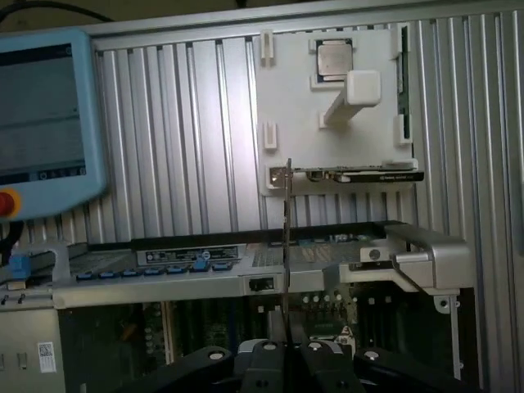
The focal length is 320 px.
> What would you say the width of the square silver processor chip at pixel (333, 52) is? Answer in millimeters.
About 41 mm, judging by the image.
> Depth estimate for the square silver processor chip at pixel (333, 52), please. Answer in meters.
Depth: 0.394 m.
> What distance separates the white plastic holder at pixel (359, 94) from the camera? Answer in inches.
Maybe 10.6 in.
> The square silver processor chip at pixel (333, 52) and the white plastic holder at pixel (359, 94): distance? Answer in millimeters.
The distance is about 156 mm.
